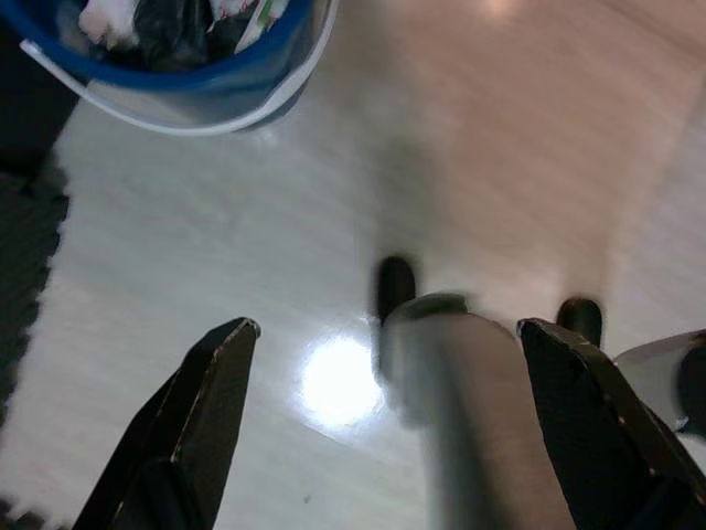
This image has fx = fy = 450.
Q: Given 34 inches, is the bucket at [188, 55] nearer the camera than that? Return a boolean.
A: true
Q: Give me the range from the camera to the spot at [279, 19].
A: approx. 350 millimetres
